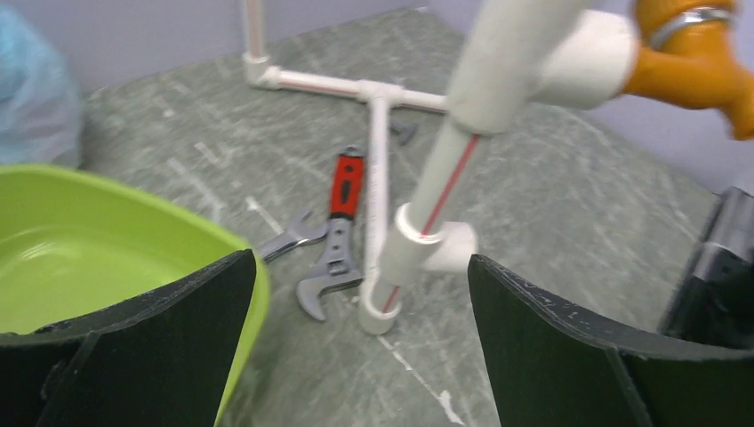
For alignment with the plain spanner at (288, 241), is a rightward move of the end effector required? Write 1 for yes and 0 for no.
0

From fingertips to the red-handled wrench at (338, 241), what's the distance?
27.4 centimetres

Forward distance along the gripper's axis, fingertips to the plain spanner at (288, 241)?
16.0 centimetres

